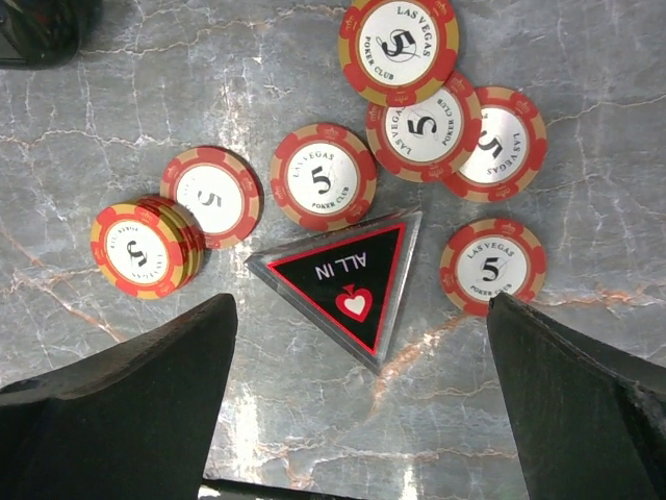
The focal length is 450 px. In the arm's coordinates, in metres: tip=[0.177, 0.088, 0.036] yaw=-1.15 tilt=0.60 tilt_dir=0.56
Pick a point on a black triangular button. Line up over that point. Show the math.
Black triangular button: pixel (339, 270)
Where the gripper would land: (368, 277)
Gap right in the picture ≈ -0.011 m
Gap up in the picture ≈ 0.003 m
Picture right, in the arm's axes = (cos(yaw), sin(yaw)) = (cos(-1.15), sin(-1.15)) = (0.408, -0.913)
Picture up, in the arm's axes = (-sin(yaw), cos(yaw)) = (0.913, 0.408)
Move = gap right · picture right + gap up · picture up = -0.011 · (0.408, -0.913) + 0.003 · (0.913, 0.408) = (-0.002, 0.011) m
Target = tip + move = (0.177, 0.088) + (-0.002, 0.011) = (0.175, 0.099) m
Length of the move = √((-0.002)² + 0.011²) = 0.011 m
Lined up to begin with (within 0.02 m)? 0.011 < 0.02, so yes
